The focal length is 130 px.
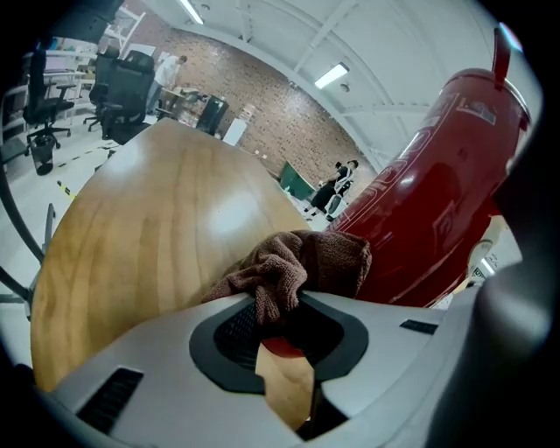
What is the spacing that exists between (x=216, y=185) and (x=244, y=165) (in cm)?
30.5

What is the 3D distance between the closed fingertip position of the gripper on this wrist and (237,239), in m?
0.14

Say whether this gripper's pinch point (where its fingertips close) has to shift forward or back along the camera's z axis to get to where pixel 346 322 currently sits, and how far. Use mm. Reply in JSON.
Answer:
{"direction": "back", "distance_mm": 60}

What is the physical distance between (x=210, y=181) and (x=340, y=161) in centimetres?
454.7

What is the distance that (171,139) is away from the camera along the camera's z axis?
1.090 feet

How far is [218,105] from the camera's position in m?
2.28

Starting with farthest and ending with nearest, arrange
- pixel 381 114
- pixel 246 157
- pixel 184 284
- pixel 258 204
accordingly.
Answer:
pixel 381 114 > pixel 246 157 > pixel 258 204 > pixel 184 284

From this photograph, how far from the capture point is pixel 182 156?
307mm

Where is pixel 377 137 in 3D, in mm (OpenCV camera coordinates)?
(2864, -2300, 2841)

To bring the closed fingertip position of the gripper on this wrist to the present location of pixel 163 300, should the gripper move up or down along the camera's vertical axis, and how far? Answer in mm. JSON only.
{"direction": "down", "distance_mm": 28}

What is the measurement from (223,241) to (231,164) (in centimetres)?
37.9

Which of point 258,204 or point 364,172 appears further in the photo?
point 364,172

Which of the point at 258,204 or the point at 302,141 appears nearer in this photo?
the point at 258,204

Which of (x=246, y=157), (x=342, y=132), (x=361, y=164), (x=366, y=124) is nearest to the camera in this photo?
(x=246, y=157)

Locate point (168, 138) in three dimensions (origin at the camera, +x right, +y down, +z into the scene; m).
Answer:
(-0.357, -0.267, 0.325)

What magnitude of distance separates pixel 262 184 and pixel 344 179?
2.55 metres

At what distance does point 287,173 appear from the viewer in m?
3.47

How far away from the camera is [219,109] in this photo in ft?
7.71

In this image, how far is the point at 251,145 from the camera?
10.600ft

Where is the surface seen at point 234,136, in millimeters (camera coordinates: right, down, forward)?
(-1009, -2000, 2802)

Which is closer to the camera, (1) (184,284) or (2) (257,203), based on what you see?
(1) (184,284)

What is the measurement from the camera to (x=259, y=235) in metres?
0.27

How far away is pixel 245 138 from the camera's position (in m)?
3.10

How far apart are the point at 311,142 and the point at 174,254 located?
4.12 m

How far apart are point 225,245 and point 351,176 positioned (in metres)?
2.96

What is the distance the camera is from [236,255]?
0.664ft

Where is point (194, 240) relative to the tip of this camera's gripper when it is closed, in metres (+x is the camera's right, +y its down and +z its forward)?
(-0.125, -0.023, 0.062)
